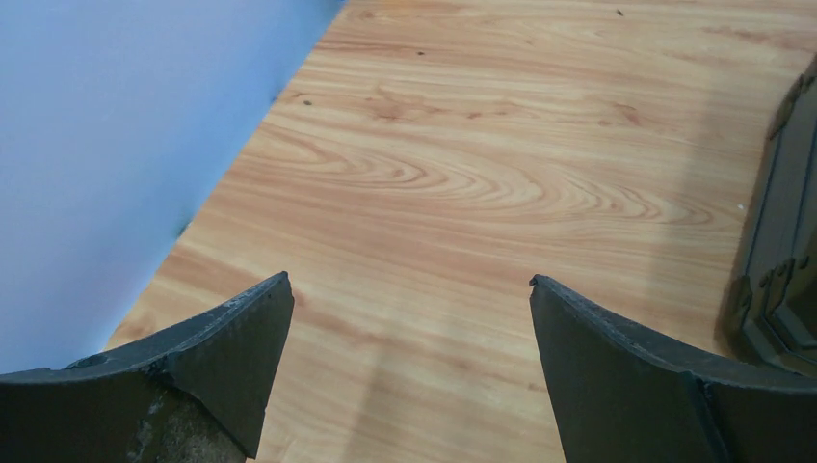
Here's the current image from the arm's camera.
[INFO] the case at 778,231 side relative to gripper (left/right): right
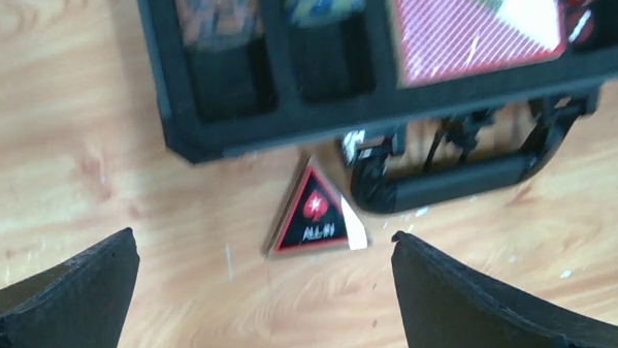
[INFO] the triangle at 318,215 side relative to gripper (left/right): right
